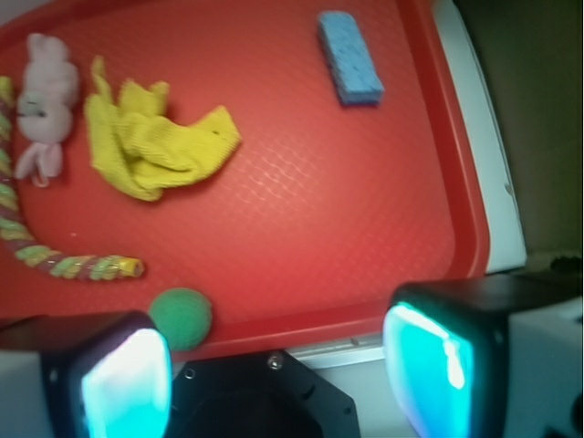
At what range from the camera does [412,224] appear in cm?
22.6

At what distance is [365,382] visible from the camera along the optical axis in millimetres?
218

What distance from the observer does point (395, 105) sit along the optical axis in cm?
23.4

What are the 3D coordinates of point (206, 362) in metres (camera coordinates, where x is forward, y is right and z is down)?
(0.200, -0.048, 0.094)

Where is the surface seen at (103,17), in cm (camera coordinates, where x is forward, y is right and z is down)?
(23.4, -14.5, -17.2)

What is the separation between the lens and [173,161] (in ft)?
0.663

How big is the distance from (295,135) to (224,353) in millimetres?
165

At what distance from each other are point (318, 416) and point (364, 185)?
16.4 centimetres

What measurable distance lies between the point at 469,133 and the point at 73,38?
0.339 meters

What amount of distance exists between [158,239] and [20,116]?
13.7cm

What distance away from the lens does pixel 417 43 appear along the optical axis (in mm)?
231

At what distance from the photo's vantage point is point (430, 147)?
232 mm

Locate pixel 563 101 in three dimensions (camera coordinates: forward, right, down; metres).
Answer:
(0.175, 0.189, -0.080)

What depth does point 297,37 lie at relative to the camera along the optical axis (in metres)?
0.236

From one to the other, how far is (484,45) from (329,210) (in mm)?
194

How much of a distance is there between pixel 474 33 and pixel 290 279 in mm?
262

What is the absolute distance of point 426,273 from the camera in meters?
0.223

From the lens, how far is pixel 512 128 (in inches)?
8.92
